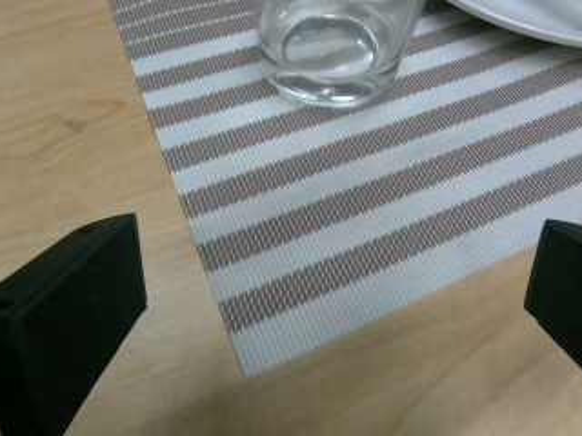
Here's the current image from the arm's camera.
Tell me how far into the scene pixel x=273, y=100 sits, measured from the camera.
Around 17.4 cm.
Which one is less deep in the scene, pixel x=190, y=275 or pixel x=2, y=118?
Pixel x=190, y=275.
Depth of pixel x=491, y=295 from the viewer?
Around 13.6 cm.
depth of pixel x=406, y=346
Around 12.8 cm.
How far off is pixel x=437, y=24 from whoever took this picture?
Around 19.8 cm.
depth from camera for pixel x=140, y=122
Around 16.8 cm.
